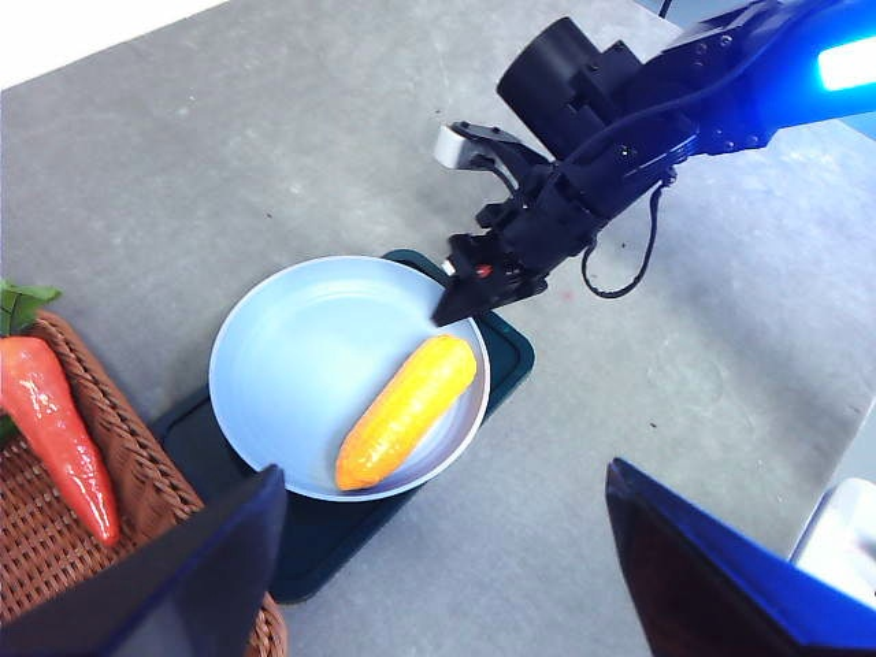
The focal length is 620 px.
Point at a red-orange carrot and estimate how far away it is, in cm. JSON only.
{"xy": [55, 424], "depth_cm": 38.0}
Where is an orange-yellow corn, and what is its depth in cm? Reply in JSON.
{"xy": [405, 411], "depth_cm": 44.3}
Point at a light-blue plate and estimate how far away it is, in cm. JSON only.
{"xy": [293, 356], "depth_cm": 49.1}
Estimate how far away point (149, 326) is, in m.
0.49
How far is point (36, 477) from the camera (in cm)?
40.5
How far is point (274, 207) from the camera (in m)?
0.58
